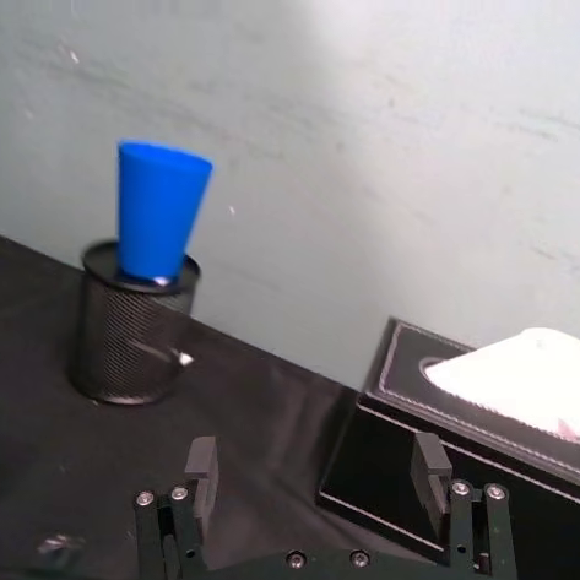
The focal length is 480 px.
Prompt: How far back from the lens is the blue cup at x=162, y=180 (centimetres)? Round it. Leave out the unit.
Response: 30

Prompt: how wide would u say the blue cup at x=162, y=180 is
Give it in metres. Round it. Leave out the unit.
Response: 0.05

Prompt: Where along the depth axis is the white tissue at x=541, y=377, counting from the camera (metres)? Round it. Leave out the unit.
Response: 0.30

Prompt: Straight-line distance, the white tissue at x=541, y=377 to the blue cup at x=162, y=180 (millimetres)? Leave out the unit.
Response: 265

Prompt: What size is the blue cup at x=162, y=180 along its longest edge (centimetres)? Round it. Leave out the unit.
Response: 9

